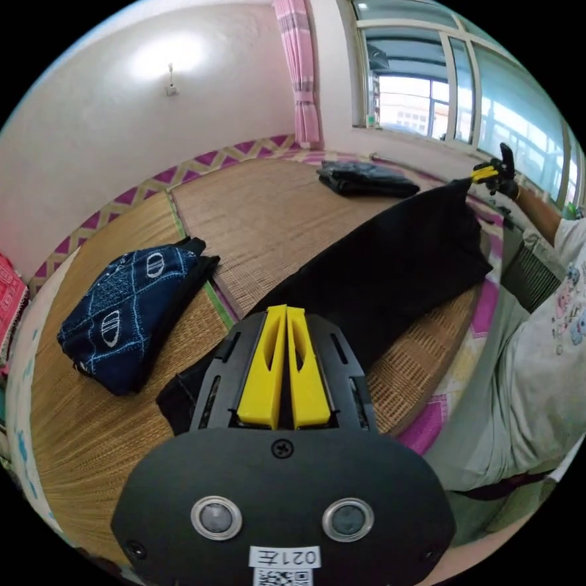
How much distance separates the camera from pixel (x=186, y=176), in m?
I'd say 1.555 m.
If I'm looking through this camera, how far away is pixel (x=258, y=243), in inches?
Looks like 21.4 in.
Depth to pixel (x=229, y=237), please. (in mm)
I'd estimate 590 mm.
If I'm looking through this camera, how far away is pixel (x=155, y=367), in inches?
About 11.5 in.
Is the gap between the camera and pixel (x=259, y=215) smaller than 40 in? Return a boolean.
True
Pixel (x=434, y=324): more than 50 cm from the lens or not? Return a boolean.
False
